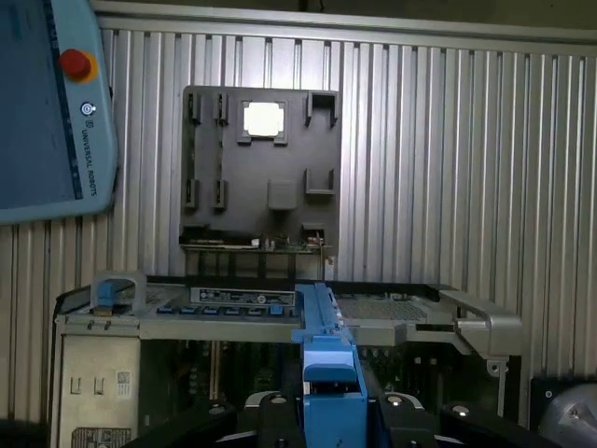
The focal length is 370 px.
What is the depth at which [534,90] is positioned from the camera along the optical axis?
0.51 meters

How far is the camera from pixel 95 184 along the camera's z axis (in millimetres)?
439

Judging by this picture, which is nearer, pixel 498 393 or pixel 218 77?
pixel 498 393

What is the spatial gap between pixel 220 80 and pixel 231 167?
0.382 feet

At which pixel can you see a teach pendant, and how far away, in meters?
(47,102), 0.439 meters

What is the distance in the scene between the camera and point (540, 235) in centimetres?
50.3

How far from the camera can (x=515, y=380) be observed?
1.077 feet

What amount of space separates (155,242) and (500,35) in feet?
1.79

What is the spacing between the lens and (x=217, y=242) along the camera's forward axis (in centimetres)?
40.6

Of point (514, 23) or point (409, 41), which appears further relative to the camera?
point (514, 23)

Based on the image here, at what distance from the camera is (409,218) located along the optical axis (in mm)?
496

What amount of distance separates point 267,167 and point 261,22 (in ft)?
0.65

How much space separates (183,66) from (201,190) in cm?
16.5

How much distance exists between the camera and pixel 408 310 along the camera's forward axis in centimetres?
38.6

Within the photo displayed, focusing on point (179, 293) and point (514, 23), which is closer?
point (179, 293)

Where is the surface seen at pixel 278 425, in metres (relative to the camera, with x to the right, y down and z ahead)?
(-0.005, 0.049, 0.091)

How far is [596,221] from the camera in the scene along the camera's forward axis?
1.672 ft

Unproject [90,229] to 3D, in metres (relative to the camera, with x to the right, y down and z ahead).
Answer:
(-0.268, 0.001, 0.472)
